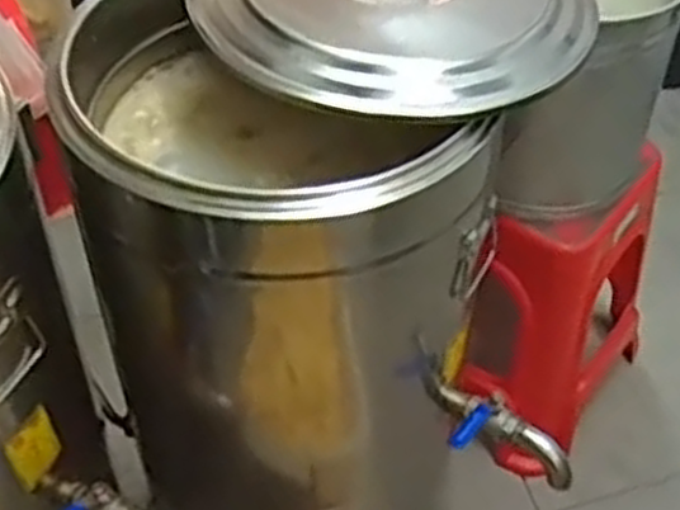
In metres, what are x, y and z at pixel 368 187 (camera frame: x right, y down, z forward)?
(0.026, -0.061, 0.912)

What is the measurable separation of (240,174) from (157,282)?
0.141m

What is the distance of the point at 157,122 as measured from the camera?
1.100m

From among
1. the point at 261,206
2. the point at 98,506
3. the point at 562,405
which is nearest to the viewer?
the point at 261,206

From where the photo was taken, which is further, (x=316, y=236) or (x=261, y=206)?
(x=316, y=236)

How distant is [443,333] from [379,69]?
0.342 metres

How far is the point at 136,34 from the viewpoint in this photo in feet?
3.520

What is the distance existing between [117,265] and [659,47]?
0.689m

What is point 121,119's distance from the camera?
3.618 feet

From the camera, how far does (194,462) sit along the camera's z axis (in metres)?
1.234

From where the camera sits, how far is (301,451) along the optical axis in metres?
1.210

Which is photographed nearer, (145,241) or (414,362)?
(145,241)

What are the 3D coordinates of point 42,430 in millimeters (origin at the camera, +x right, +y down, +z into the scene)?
(-304, 181, 1070)

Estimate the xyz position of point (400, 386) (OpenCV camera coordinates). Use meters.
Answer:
(0.073, 0.158, 1.204)

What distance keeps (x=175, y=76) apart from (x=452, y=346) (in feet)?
1.440

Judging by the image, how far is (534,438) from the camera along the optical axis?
3.856 ft

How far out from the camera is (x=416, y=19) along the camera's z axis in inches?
39.01

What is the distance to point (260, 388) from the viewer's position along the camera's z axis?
45.34 inches

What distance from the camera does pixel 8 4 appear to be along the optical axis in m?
1.516

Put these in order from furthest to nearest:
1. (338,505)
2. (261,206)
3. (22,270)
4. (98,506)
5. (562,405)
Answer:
(562,405) > (338,505) > (98,506) > (22,270) > (261,206)

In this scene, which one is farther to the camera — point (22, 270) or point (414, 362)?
point (414, 362)

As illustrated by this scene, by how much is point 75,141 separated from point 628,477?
104.4 cm

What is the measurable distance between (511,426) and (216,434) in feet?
1.130
